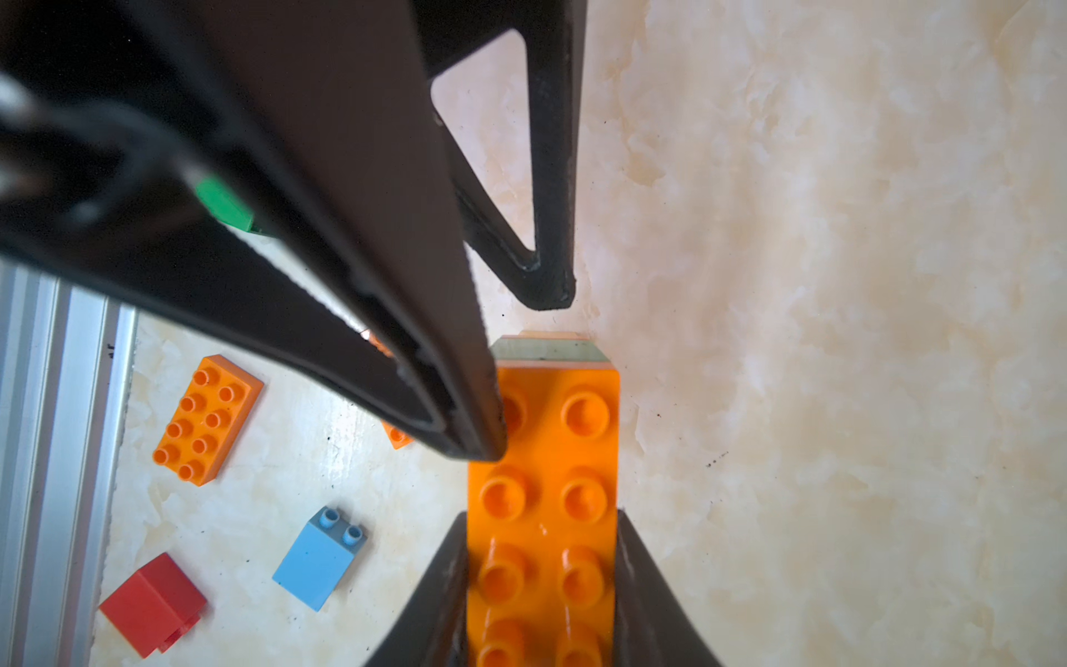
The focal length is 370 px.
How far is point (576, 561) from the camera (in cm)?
7.0
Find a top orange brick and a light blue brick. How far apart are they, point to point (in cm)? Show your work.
Top orange brick: pixel (220, 397), depth ≈ 20.8 cm
Light blue brick: pixel (328, 545), depth ≈ 20.8 cm
Gap in the image plane ≈ 9.8 cm
Depth gap = 20.8 − 20.8 = 0.0 cm
Total distance = √(gap in the image plane² + depth gap²) = √(9.8² + 0.0²) = 9.8 cm
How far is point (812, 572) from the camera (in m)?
0.22
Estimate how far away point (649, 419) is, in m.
0.22
